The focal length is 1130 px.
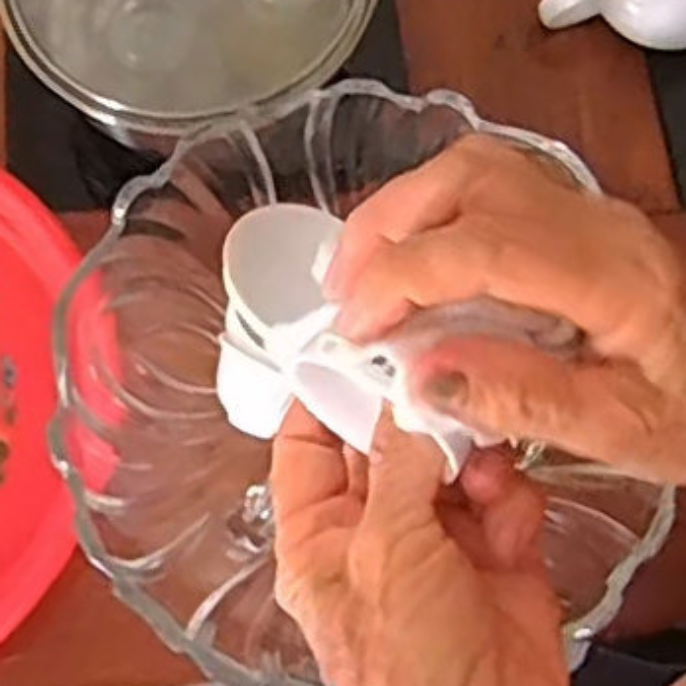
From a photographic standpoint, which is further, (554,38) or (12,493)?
(554,38)

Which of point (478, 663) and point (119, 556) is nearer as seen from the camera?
point (478, 663)

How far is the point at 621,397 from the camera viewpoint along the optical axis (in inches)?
11.08

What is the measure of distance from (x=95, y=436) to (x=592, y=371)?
0.733 ft

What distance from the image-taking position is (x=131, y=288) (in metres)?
0.47

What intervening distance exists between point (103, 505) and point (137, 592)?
37 mm

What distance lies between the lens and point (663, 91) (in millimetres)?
564

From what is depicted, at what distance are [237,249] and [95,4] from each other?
0.17 meters

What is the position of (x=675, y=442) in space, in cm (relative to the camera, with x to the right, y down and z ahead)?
(8.3, 2.5, 28.8)

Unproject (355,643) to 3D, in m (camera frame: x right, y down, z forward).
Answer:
(0.003, 0.075, 0.290)

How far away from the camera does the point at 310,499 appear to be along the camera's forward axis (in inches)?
13.05

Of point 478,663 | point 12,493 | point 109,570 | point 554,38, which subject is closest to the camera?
point 478,663

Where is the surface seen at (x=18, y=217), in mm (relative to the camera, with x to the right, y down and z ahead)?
(-149, -58, 513)

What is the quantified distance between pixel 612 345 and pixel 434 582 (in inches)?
2.92

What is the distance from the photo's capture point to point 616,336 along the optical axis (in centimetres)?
28.0

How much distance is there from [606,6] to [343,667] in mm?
381

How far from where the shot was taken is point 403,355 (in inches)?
10.92

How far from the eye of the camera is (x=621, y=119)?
0.56 meters

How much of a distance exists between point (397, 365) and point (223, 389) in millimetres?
188

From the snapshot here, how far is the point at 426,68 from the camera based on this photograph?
0.57 m

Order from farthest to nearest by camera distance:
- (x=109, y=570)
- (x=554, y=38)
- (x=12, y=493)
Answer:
(x=554, y=38) → (x=12, y=493) → (x=109, y=570)

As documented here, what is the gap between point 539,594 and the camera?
320 millimetres

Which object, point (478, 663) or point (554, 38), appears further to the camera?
point (554, 38)
